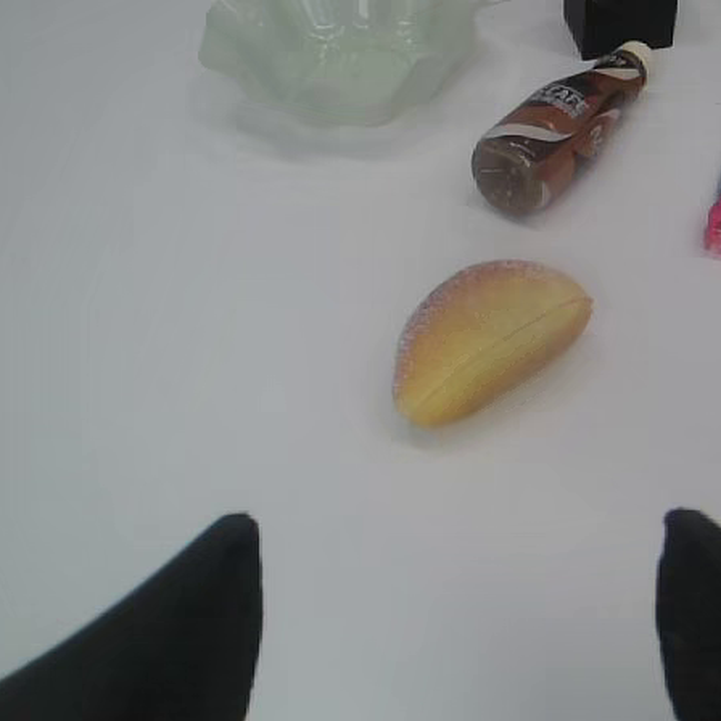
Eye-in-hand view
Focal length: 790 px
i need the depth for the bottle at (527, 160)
The bottle at (527, 160) is at a depth of 47.3 cm.
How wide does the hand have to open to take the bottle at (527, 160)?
To fit around the bottle at (527, 160), the fingers should spread 5.4 cm.
